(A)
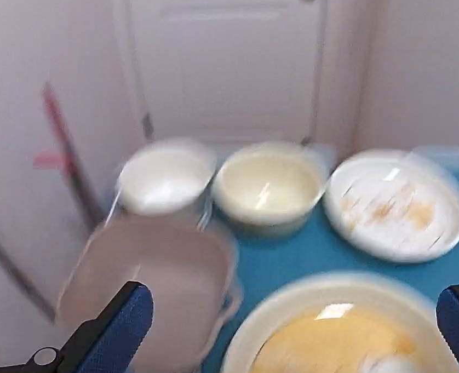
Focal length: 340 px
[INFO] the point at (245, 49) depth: 50.3 in
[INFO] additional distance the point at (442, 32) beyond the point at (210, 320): 12.1 in
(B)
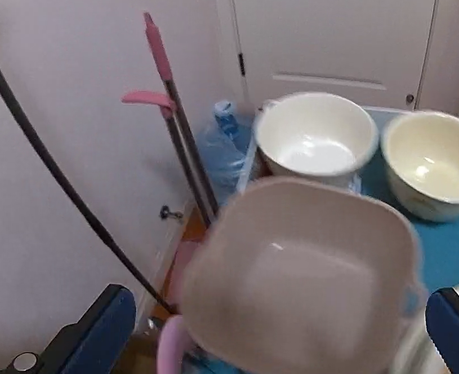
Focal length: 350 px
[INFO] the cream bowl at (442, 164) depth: 12.4 in
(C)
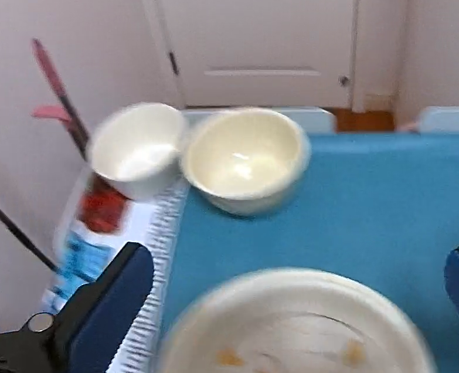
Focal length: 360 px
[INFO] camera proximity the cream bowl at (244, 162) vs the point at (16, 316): the cream bowl at (244, 162)
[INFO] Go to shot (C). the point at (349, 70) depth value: 52.1 in
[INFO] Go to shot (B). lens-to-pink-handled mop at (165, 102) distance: 23.6 in
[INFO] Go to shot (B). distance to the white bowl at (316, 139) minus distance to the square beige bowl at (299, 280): 2.8 in
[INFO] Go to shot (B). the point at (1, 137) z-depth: 20.5 in
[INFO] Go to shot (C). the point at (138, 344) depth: 12.0 in
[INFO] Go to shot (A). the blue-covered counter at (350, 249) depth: 14.6 in
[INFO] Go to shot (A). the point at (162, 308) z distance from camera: 12.8 in
